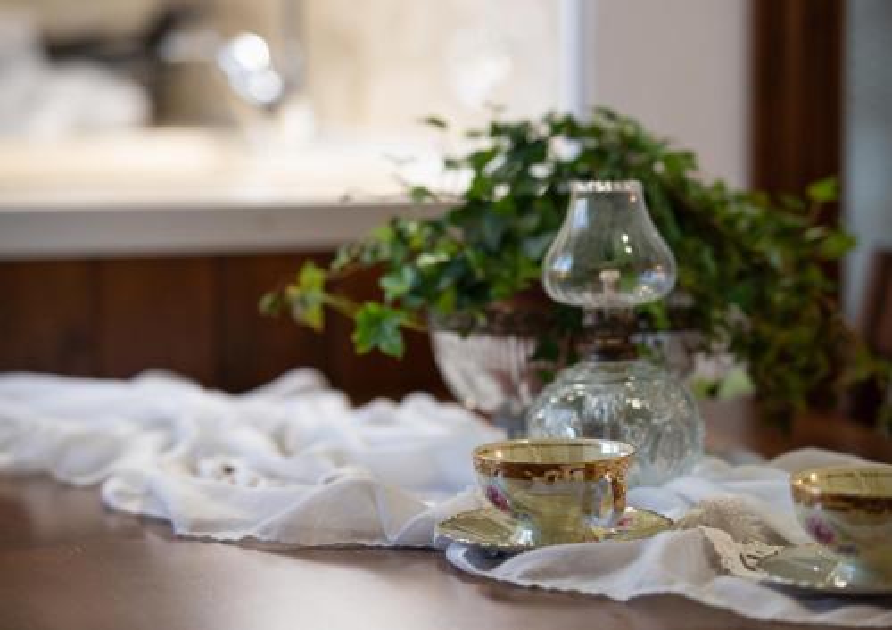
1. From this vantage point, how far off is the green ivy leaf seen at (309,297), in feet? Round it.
7 ft
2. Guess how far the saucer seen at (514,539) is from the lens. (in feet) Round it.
5 ft
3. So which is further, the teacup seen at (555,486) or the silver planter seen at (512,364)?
the silver planter
